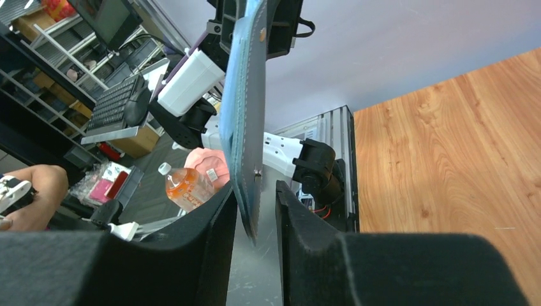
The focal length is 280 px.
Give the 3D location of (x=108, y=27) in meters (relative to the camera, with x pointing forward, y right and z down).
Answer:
(0.659, -0.386, -0.301)

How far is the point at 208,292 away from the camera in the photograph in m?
0.079

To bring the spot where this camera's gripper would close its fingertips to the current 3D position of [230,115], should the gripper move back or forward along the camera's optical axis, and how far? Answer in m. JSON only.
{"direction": "back", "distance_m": 0.047}

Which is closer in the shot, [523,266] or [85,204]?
[523,266]

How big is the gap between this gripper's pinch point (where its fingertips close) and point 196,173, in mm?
632

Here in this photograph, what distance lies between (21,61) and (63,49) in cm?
73.3

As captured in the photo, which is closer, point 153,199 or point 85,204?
point 153,199

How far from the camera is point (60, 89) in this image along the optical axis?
388.2cm

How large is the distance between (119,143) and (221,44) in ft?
14.612

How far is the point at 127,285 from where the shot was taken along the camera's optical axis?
41mm

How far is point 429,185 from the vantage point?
497 millimetres

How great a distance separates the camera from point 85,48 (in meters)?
3.773

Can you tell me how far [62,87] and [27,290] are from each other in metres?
4.731

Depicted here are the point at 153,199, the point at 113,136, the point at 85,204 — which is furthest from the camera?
the point at 85,204

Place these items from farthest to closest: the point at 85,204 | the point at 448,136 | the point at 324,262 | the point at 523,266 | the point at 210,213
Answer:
the point at 85,204 > the point at 448,136 > the point at 523,266 > the point at 210,213 > the point at 324,262

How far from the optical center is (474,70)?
2.017 ft

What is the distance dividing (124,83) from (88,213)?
3.217 m

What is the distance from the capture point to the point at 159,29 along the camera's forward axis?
0.694 m

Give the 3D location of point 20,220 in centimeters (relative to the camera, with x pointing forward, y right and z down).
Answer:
(76.4, -69.5, 19.6)

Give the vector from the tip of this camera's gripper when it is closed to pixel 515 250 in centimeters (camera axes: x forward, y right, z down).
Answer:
(22.1, 34.2, 11.5)

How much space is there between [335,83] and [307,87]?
0.077 metres

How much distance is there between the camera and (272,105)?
2.744 ft

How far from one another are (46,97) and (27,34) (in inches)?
36.50

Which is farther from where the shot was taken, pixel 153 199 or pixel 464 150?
pixel 153 199

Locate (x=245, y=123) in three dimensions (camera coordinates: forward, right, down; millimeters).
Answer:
(104, -9, -10)

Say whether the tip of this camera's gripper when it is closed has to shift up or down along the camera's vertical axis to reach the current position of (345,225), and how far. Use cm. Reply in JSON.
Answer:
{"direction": "down", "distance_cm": 12.5}

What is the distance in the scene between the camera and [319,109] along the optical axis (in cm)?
82.0
